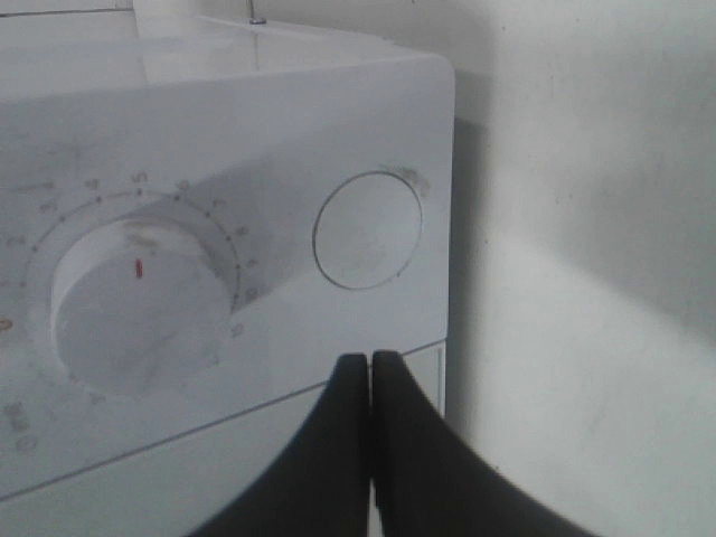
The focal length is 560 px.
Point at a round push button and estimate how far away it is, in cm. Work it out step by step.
Position in the image: (368, 229)
Endpoints: (328, 280), (407, 182)
Apparent size = √((407 - 328)² + (280 - 182)²) = 126 px
Actual size ≈ 3.5 cm
Distance from the camera = focal length · actual size / apparent size = 560 · 3.5 / 126 = 15.6 cm
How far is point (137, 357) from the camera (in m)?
0.122
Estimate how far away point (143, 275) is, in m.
0.116
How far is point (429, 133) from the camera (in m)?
0.153
